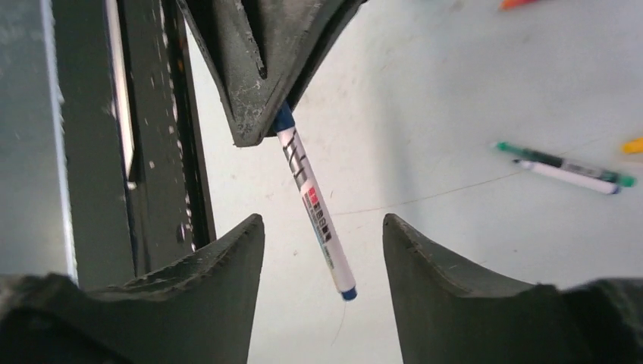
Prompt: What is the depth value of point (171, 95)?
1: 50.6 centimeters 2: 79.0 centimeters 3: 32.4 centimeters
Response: 3

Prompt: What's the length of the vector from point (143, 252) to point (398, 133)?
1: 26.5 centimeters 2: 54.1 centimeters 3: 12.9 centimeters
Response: 1

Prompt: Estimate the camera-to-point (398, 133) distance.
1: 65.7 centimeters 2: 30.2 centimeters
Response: 2

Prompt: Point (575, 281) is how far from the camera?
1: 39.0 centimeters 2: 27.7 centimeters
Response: 2

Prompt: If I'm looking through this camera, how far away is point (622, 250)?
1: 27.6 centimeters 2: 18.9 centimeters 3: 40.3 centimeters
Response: 1

